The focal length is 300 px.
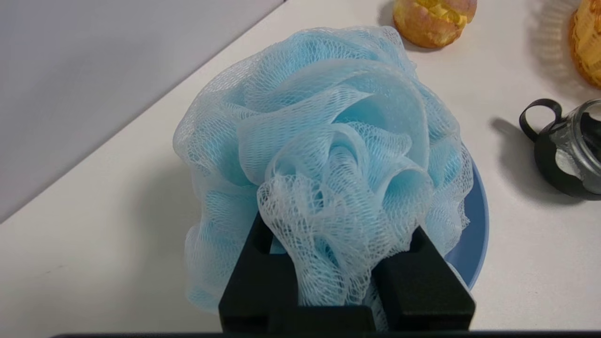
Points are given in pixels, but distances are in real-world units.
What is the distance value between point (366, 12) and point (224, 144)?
26.6 cm

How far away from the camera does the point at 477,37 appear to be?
326 millimetres

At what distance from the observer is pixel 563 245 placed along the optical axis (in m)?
0.243

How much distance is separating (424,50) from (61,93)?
1.035 ft

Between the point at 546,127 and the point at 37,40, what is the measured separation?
36.3cm

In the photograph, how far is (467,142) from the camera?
0.895 ft

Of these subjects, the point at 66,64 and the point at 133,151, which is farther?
the point at 133,151

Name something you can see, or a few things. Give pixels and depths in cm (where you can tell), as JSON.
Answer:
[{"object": "blue plate", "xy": [474, 249], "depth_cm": 21.4}, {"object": "fluffy light-blue mesh bath pouf", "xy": [324, 141]}]

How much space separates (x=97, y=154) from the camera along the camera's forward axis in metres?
0.244

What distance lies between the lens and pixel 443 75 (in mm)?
302

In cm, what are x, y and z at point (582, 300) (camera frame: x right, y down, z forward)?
(21.4, 9.8, 22.7)

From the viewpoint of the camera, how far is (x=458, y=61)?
1.018ft

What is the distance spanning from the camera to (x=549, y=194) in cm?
25.9

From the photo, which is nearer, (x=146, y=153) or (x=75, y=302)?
(x=75, y=302)

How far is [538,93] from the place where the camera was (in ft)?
0.991

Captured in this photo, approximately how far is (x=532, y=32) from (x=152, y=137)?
1.354 ft

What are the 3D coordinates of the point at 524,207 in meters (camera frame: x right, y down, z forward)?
(0.189, 0.031, 0.253)

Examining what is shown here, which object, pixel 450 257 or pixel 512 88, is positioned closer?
pixel 450 257
